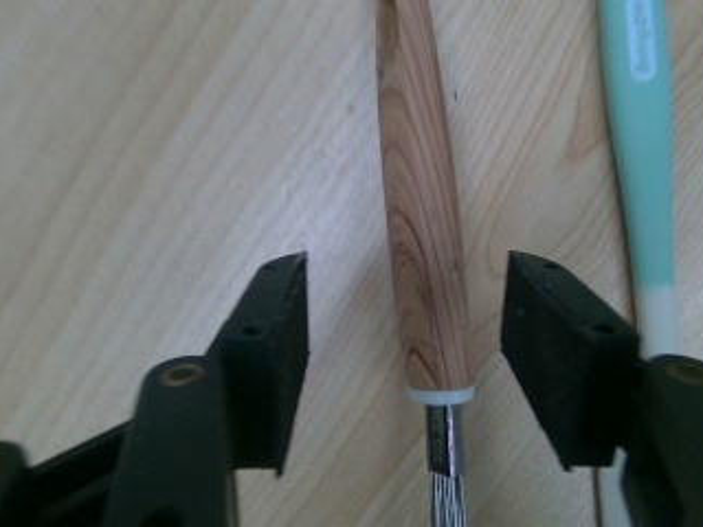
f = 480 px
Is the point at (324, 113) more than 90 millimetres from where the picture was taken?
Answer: Yes.
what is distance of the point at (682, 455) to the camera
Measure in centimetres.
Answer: About 5.4 centimetres.
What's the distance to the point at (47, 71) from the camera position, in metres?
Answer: About 0.159 metres.
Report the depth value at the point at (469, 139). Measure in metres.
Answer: Its depth is about 0.145 metres.
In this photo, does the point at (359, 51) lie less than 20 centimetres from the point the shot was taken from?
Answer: Yes.
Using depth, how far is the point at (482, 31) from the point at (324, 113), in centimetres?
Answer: I'd say 5.4 centimetres.
